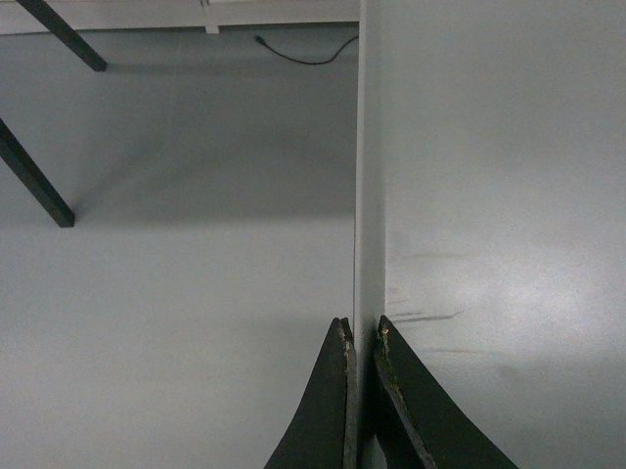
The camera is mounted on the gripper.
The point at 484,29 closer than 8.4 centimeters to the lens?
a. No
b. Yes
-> a.
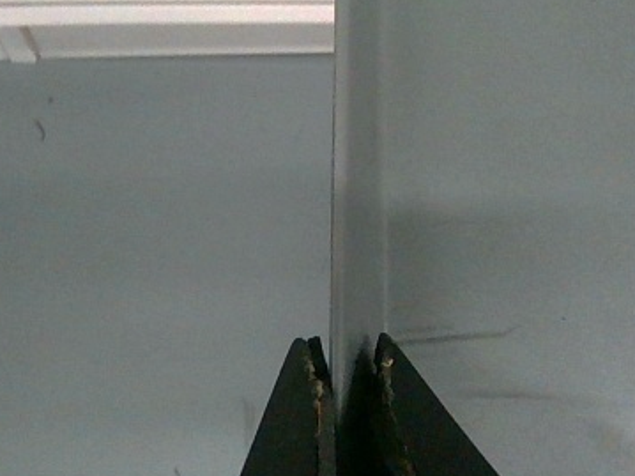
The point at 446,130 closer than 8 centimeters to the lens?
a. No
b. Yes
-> a.
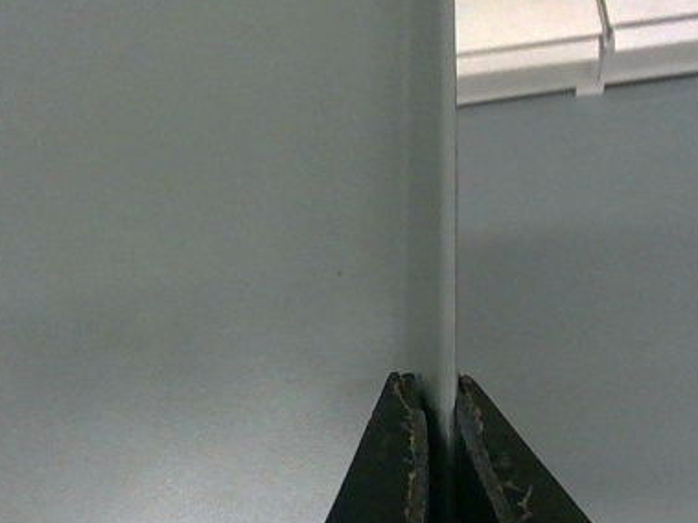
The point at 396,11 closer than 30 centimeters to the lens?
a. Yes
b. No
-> a.
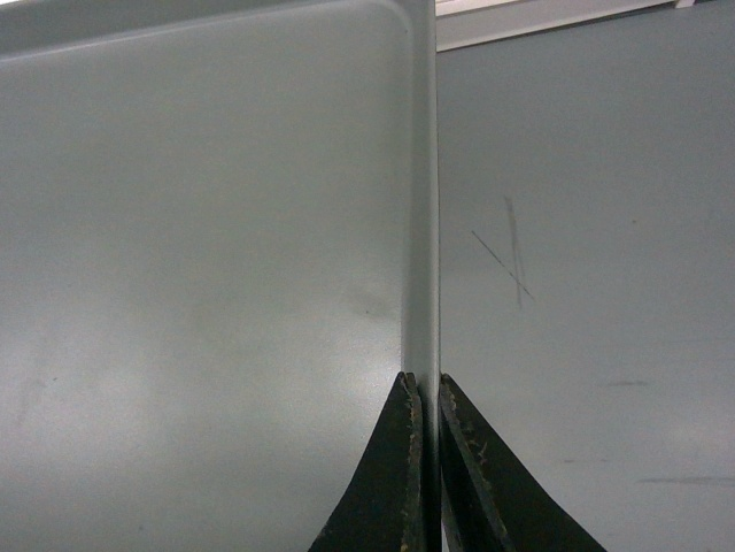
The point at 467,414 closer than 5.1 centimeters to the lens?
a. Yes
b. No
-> b.
